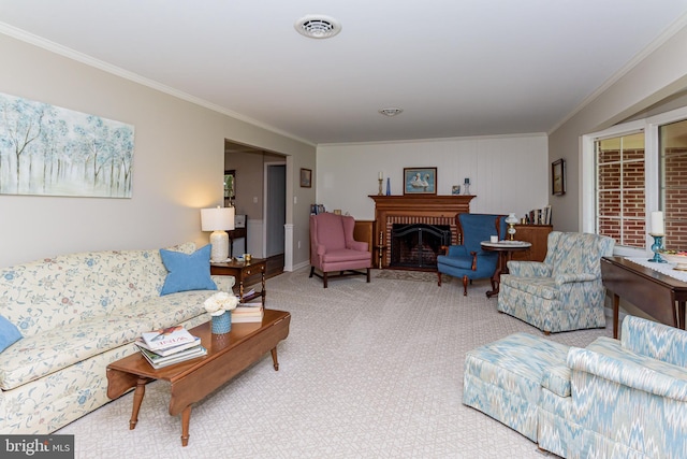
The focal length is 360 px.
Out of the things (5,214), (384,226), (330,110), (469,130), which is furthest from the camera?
(384,226)

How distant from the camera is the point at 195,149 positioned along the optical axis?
3967 mm

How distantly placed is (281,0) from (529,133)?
4.90 m

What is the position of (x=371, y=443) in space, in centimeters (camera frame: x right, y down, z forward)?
(14, 105, 179)

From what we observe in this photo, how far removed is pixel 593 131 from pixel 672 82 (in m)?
1.69

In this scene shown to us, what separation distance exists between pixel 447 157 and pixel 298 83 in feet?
11.7

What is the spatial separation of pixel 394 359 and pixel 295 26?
2.42 metres

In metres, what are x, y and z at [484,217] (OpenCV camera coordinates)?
(2.04, -0.17, 5.25)

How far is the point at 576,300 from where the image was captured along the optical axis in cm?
330

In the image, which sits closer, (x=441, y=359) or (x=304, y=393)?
(x=304, y=393)

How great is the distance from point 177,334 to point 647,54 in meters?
3.67

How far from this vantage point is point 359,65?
2.94m

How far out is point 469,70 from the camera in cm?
305

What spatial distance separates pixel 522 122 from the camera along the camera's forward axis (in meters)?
4.90

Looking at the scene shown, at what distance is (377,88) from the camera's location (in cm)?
353

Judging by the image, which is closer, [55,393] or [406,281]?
[55,393]

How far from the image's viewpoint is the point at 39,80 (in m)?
2.53

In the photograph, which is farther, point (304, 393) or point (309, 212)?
point (309, 212)

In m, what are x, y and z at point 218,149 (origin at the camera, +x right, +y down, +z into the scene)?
(-1.48, -0.94, 4.31)

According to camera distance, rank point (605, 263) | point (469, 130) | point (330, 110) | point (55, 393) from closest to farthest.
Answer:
point (55, 393), point (605, 263), point (330, 110), point (469, 130)

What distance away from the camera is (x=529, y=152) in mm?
5797

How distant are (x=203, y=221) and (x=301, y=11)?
95.3 inches

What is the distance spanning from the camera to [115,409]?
210cm
